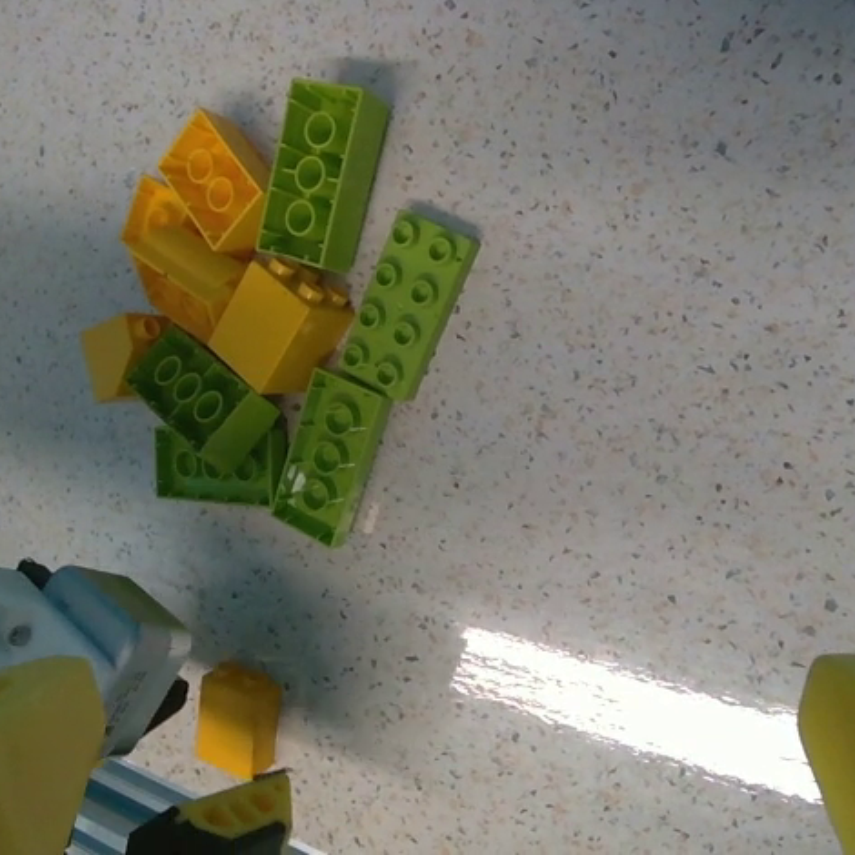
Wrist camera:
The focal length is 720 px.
Question: If you cut the photo in half but wanted to keep the orange lego located at 282,322, which half would you keep, left or right?
Answer: left

Question: Scanning this photo from top to bottom, which of the bigger green brick located at 335,122 or the orange lego located at 282,322 do you reach last?
Answer: the orange lego

